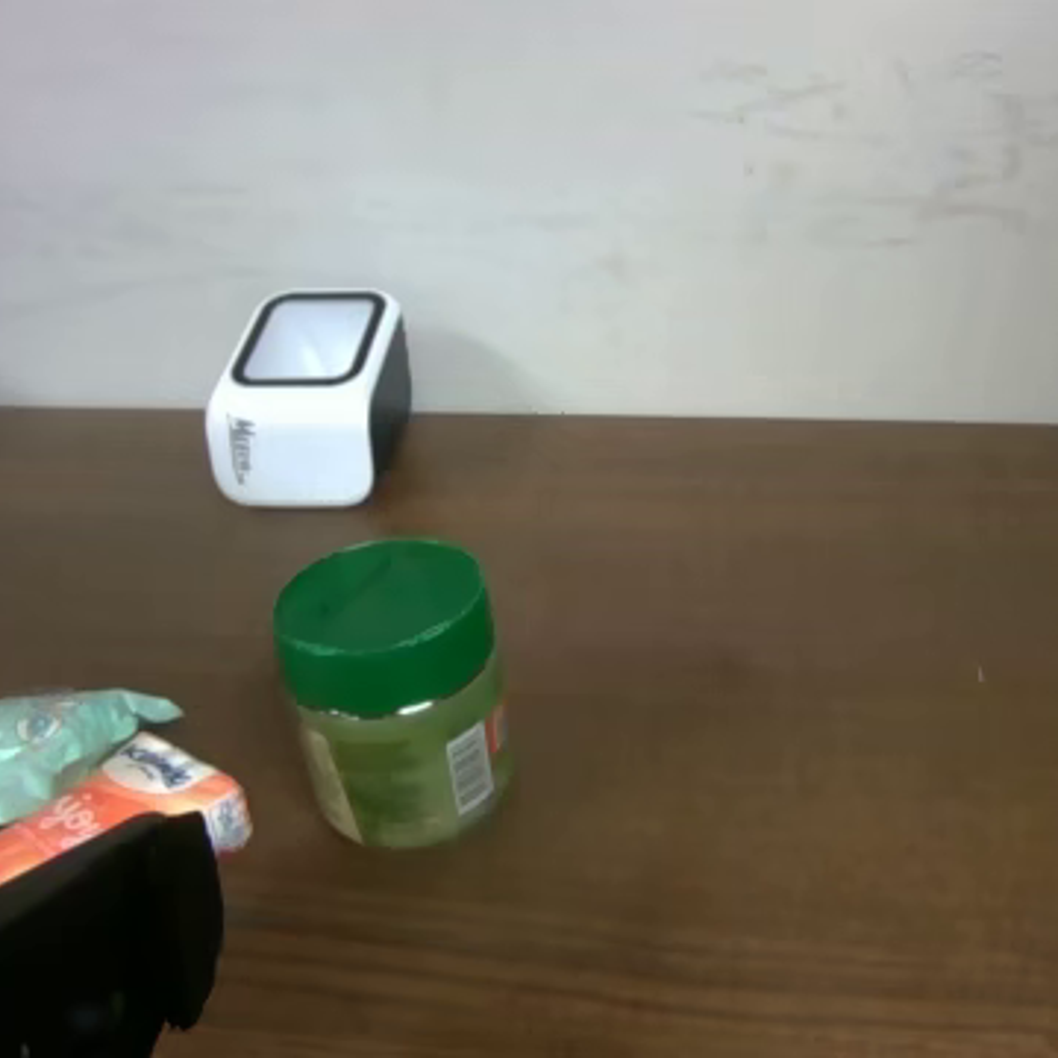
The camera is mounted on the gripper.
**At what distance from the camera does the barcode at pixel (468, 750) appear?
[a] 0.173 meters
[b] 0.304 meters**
b

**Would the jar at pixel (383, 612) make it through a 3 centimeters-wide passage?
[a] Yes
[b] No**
b

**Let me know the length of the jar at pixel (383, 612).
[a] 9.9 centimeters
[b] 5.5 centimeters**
a

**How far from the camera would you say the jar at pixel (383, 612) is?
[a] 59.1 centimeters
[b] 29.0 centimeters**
b

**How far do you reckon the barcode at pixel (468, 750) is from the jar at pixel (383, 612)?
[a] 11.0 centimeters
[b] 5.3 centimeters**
b

